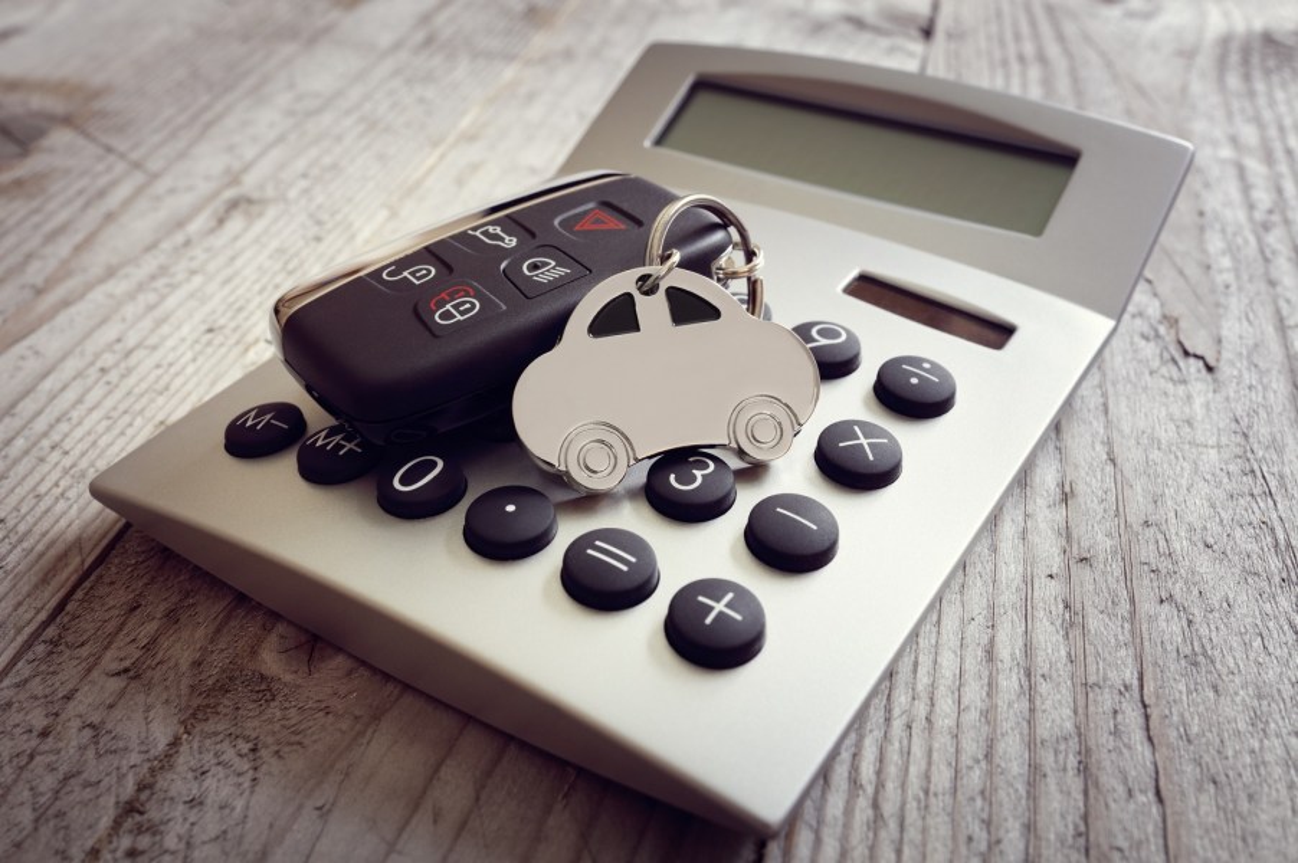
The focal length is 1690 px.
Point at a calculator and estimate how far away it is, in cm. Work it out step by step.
Position in the image: (713, 545)
Endpoints: (350, 649), (1187, 148)
Size in the image = sqrt((1187 - 350)^2 + (649 - 148)^2) = 975 px
Physical size: about 17.3 cm
Depth = focal length * physical size / size in the image = 1690 * 17.3 / 975 = 30.0 cm
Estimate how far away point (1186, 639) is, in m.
0.29
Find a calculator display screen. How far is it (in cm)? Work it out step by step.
Position in the image: (872, 157)
Endpoints: (674, 117), (1059, 194)
Size in the image = sqrt((1059 - 674)^2 + (194 - 117)^2) = 393 px
Physical size: about 9.1 cm
Depth = focal length * physical size / size in the image = 1690 * 9.1 / 393 = 39.1 cm
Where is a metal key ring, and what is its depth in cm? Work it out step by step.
Position in the image: (717, 268)
Endpoints: (658, 215), (764, 288)
Size in the image = sqrt((764 - 658)^2 + (288 - 215)^2) = 129 px
Physical size: about 2.4 cm
Depth = focal length * physical size / size in the image = 1690 * 2.4 / 129 = 31.4 cm
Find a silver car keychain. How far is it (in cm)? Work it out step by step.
Position in the image: (666, 370)
Endpoints: (517, 427), (782, 327)
Size in the image = sqrt((782 - 517)^2 + (427 - 327)^2) = 283 px
Physical size: about 4.9 cm
Depth = focal length * physical size / size in the image = 1690 * 4.9 / 283 = 29.3 cm
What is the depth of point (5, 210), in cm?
42.0
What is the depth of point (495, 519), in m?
0.29
